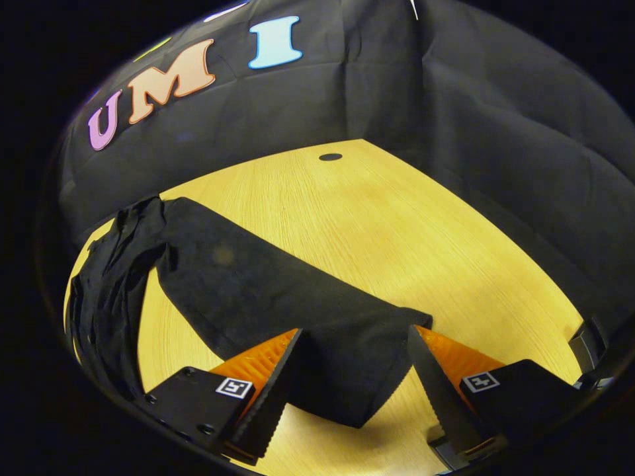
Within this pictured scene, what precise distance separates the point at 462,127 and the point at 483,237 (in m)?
0.550

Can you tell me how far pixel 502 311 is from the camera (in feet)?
0.437

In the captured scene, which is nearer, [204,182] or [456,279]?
[456,279]

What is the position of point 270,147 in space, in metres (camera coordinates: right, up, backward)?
(-0.156, 0.329, -0.633)

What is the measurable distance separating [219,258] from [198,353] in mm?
127

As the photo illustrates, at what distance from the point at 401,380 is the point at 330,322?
0.075 metres

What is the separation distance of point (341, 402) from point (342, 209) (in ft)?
0.830

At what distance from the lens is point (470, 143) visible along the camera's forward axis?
19.61 inches

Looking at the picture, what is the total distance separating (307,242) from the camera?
0.825ft

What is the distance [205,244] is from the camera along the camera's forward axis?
0.263m

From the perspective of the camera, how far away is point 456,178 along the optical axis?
0.617 m

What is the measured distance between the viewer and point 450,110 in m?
0.492

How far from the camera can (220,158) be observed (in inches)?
25.00

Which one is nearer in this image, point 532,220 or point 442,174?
point 532,220

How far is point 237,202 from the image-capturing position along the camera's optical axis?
37.0cm

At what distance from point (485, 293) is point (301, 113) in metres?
0.679

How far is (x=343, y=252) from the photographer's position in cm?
22.9

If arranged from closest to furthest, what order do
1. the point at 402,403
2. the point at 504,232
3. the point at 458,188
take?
1. the point at 402,403
2. the point at 504,232
3. the point at 458,188

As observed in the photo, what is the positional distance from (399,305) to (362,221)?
134 mm

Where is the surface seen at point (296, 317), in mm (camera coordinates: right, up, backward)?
(-19, -73, -169)

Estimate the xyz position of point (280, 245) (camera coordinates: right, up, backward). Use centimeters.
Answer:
(-4.3, -0.9, -25.6)

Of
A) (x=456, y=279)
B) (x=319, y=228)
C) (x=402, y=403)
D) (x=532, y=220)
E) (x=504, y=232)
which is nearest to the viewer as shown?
(x=402, y=403)

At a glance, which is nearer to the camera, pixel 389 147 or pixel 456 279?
pixel 456 279
